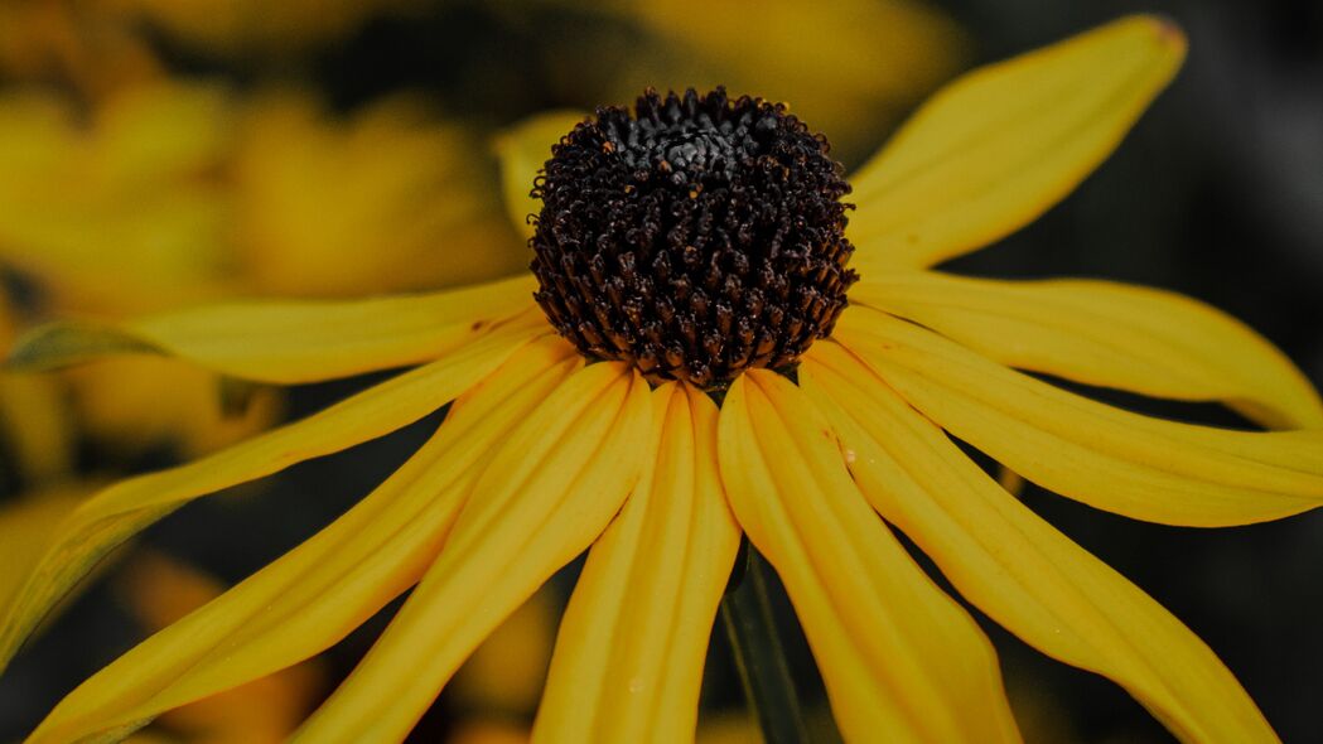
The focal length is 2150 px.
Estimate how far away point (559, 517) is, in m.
0.104
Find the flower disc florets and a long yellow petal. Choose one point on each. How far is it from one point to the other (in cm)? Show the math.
Flower disc florets: at (694, 236), depth ≈ 11.2 cm
Long yellow petal: at (290, 334), depth ≈ 12.5 cm
Offset in the image plane ≈ 2.4 cm
Depth offset = 12.5 - 11.2 = 1.3 cm
Total distance = √(offset in the image plane² + depth offset²) = √(2.4² + 1.3²) = 2.7 cm
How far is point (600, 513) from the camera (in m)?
0.105
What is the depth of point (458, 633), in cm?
10.0
